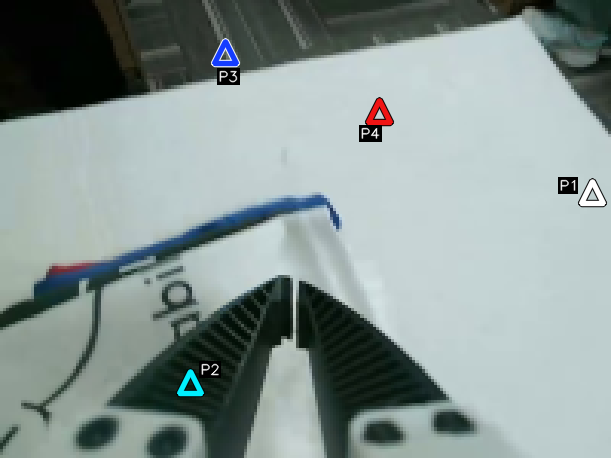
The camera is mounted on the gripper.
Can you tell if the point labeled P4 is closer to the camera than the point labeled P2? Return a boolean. false
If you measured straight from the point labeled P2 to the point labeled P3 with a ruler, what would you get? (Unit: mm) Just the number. 1262
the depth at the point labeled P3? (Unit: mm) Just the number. 1213
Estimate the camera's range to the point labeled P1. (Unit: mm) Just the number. 305
